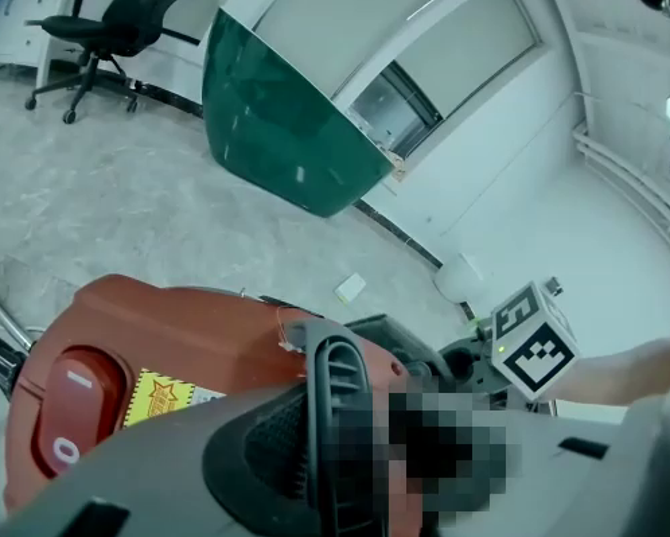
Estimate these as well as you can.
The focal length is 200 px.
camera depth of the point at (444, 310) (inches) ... 68.6
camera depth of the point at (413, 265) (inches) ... 76.4
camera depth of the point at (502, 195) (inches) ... 74.5
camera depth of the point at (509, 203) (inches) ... 77.4
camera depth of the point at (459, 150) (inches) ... 61.7
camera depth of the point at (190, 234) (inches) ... 24.2
